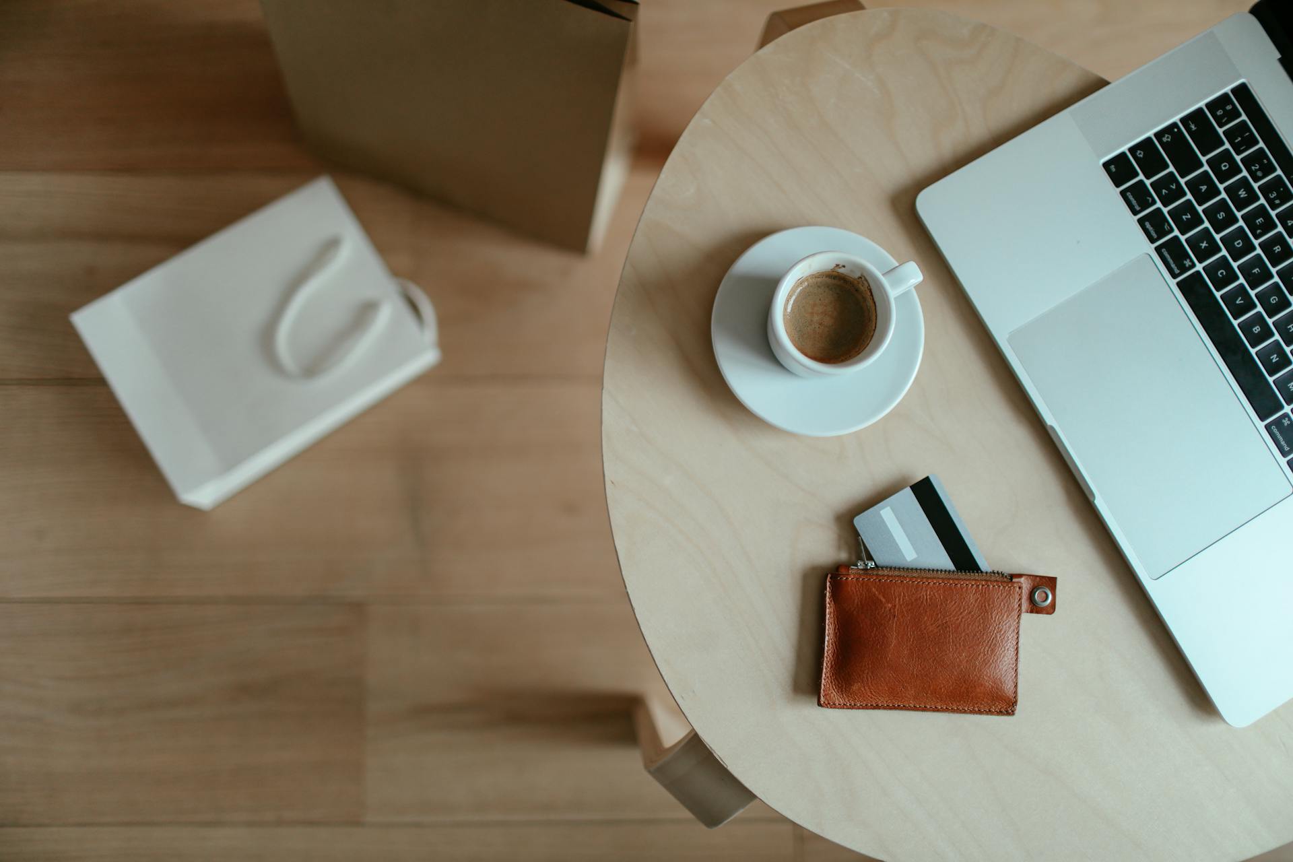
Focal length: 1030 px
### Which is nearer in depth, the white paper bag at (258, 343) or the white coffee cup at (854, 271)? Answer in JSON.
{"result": "white coffee cup"}

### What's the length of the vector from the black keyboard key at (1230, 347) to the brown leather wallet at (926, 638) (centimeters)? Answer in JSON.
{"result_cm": 25.8}

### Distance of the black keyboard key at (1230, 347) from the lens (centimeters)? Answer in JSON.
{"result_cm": 61.8}

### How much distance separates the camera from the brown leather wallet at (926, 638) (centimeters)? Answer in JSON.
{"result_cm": 58.6}

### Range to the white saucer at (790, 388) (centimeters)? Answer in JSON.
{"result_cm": 59.1}

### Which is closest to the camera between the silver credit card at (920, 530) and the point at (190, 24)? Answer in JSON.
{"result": "silver credit card at (920, 530)"}

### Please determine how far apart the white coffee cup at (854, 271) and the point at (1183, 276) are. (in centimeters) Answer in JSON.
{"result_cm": 21.2}

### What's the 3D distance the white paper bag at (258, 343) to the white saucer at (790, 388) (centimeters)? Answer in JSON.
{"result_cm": 55.7}

